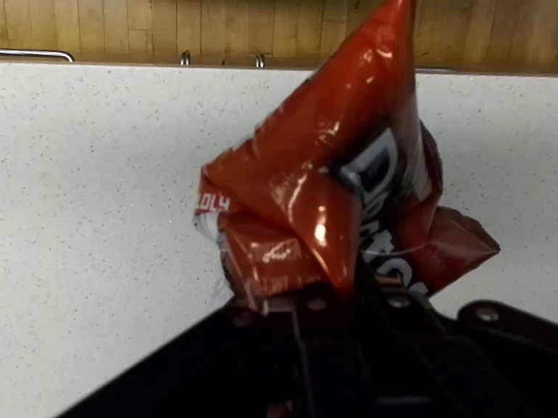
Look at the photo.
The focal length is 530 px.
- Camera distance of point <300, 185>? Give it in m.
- ~0.157 m
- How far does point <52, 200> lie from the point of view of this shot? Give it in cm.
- ~50.2 cm
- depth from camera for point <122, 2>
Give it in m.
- ~1.235 m
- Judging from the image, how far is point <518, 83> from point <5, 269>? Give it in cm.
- ~52.2 cm
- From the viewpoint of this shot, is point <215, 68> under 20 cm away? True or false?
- false
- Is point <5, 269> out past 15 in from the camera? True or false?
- true
